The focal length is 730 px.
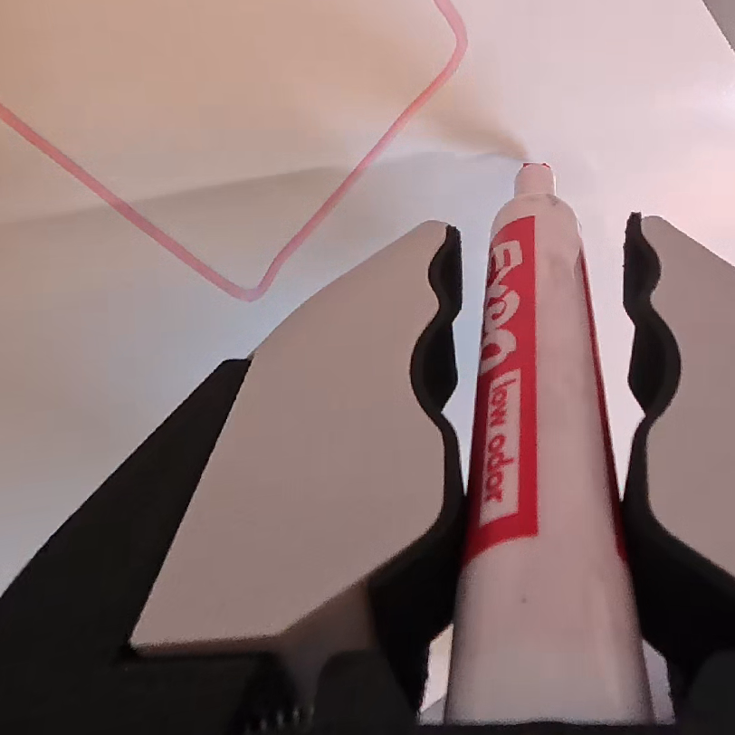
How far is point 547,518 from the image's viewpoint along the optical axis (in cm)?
7.2

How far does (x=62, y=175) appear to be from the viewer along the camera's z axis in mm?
166

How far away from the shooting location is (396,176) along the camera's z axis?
6.29 inches

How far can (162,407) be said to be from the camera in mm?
189

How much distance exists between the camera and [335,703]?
6.3 centimetres

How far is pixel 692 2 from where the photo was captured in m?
0.137

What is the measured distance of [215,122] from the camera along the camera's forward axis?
0.158 meters
